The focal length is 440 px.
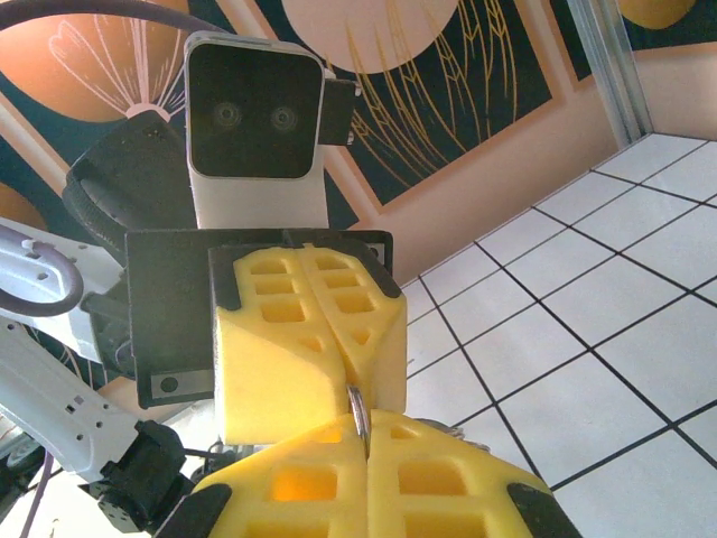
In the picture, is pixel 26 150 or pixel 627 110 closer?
pixel 26 150

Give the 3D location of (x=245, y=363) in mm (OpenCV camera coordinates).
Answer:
(-26, 21, 101)

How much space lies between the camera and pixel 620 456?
1.040 ft

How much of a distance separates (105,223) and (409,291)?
0.505m

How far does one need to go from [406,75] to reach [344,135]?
1.767 ft

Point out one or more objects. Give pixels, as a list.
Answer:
- metal keyring (359, 409)

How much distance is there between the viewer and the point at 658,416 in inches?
12.76

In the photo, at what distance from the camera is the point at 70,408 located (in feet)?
1.326

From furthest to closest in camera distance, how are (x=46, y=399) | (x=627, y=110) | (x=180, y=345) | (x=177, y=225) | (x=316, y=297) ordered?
(x=627, y=110), (x=46, y=399), (x=177, y=225), (x=180, y=345), (x=316, y=297)

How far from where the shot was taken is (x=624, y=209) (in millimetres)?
540

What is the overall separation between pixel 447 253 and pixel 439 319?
194mm

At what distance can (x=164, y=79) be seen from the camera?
60.4 centimetres

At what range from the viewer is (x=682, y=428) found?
0.308m

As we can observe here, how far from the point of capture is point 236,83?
13.9 cm

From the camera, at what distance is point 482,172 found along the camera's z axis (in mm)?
700

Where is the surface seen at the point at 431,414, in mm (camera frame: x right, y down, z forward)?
(75, 144, 452)

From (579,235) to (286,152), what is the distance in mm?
494

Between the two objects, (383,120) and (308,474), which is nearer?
(308,474)
